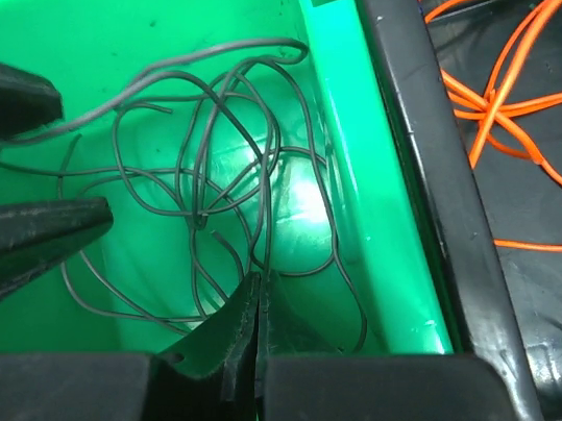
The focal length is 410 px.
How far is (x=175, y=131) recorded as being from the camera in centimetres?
16.9

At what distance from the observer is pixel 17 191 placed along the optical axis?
0.170 m

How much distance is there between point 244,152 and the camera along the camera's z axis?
0.532 ft

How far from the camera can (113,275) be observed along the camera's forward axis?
17.7 cm

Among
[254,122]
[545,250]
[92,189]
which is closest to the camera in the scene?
[545,250]

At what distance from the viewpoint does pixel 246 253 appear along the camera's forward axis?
0.160 m

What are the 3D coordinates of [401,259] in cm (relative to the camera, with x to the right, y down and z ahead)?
(2.4, 1.0, 8.3)

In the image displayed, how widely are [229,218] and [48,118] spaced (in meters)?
0.077

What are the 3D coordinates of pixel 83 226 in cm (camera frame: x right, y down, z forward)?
(-4.3, 0.4, 8.9)

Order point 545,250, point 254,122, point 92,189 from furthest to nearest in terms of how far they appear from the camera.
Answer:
point 92,189, point 254,122, point 545,250

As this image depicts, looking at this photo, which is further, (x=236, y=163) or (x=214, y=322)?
(x=236, y=163)

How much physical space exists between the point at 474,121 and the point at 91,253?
158 mm

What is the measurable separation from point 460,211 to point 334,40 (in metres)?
0.045

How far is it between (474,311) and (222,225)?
102 millimetres

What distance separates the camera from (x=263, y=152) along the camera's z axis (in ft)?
0.524

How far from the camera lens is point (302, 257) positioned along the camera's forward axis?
154 millimetres

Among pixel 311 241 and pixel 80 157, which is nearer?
pixel 311 241

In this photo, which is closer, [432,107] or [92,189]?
[432,107]

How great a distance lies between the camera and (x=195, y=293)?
162mm

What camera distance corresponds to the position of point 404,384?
0.103ft

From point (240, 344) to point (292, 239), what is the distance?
3.05 inches

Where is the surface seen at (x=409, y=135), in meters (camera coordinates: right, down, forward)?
(0.028, -0.016, 0.090)
